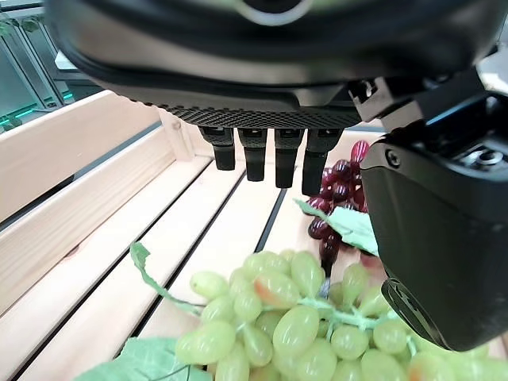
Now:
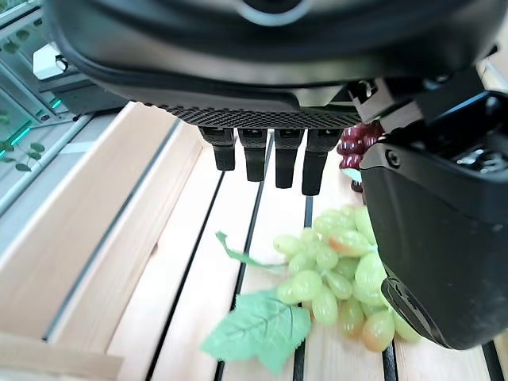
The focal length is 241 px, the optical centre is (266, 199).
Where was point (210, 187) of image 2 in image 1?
[165, 199]
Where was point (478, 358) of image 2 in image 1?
out of view
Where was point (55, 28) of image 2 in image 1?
on the gripper
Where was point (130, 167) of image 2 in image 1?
[78, 153]
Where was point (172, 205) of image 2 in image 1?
[117, 207]
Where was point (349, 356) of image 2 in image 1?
out of view
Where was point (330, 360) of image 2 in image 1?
out of view
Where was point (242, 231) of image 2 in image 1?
[178, 253]
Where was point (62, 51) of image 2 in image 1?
on the gripper
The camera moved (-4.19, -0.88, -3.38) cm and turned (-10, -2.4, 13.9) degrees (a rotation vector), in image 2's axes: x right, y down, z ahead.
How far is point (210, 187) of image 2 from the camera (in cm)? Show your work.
Same point in image 1: (165, 199)
Lens distortion: small
Corrected for the turn = (165, 199) rotated by (10, 2.4, -13.9) degrees = (174, 180)
Disparity in x = 174 - 210 = -36 px
Pixels from centre = 174 - 266 = -92 px
Depth = (focal length * move right - pixels from centre * move ahead) / disparity = (241 * (-4.19) - (-92) * (-3.38)) / (-36) = (-1009.79 - 310.96) / (-36) = -1320.75 / (-36) = 36.7 cm
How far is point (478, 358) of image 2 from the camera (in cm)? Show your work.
Same point in image 1: out of view, so can't triangulate
Depth by eye ≈ 16.8 cm
